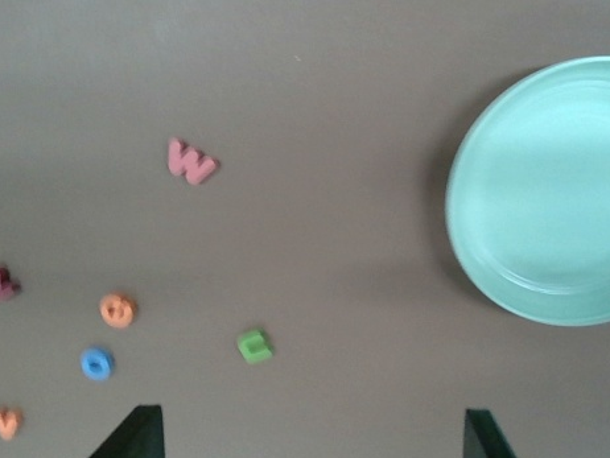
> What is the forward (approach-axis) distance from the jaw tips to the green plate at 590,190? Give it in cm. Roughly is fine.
23 centimeters
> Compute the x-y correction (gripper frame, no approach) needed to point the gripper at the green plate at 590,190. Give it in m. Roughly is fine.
right by 0.19 meters, up by 0.07 meters
